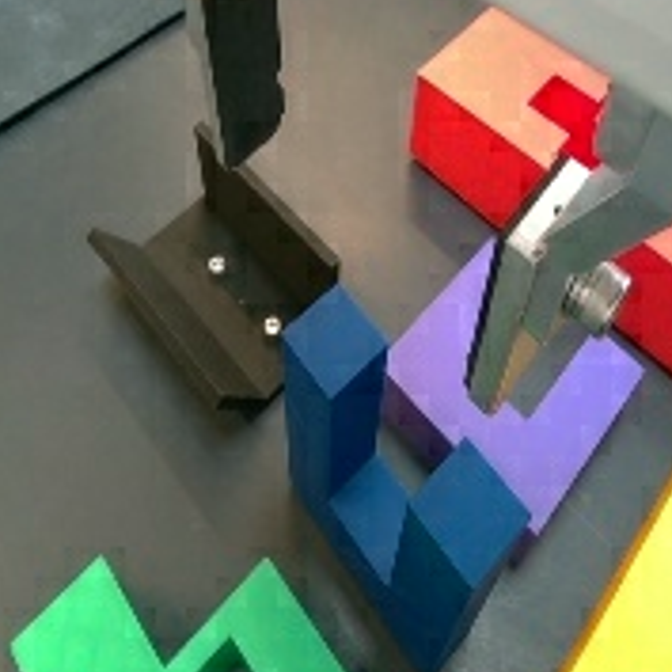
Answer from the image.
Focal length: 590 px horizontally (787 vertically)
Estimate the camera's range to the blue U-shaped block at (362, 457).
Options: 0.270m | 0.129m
0.270m
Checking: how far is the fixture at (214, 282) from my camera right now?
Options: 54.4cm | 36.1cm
36.1cm
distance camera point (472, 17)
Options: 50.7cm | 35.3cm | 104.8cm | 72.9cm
50.7cm
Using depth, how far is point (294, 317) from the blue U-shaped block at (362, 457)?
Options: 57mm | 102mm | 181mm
102mm
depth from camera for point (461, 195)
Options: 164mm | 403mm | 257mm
403mm
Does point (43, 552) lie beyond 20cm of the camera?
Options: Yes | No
Yes
